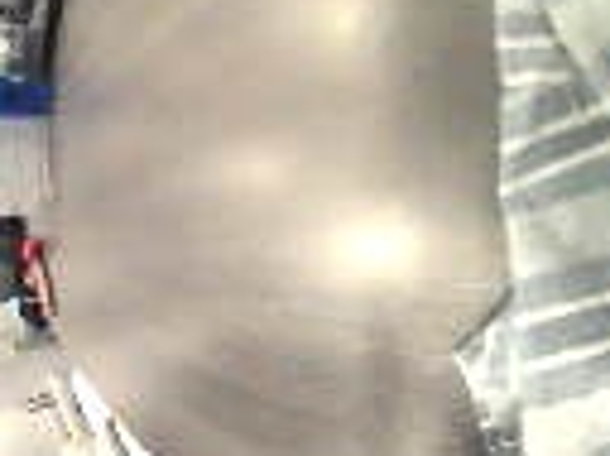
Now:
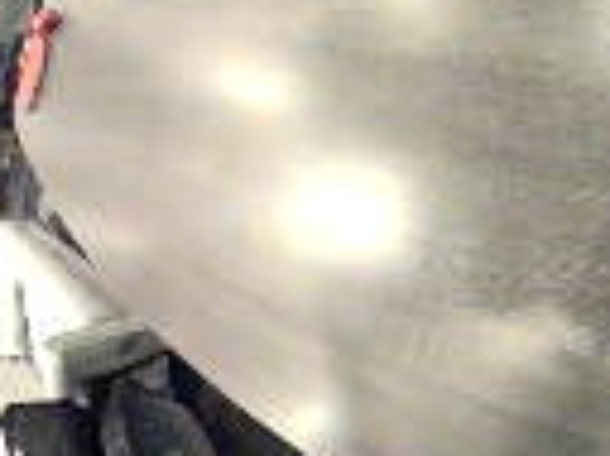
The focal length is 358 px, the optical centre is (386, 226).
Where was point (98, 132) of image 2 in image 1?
[98, 350]
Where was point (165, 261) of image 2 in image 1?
[164, 443]
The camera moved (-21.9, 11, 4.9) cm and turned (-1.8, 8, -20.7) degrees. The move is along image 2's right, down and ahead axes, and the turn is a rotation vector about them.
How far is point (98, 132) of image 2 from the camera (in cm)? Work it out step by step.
Match in image 1: (98, 350)
Lens distortion: too large to triangulate
Estimated depth ~ 34.2 cm
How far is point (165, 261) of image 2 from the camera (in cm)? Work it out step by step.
Match in image 1: (164, 443)
Lens distortion: too large to triangulate
Estimated depth ~ 27.7 cm
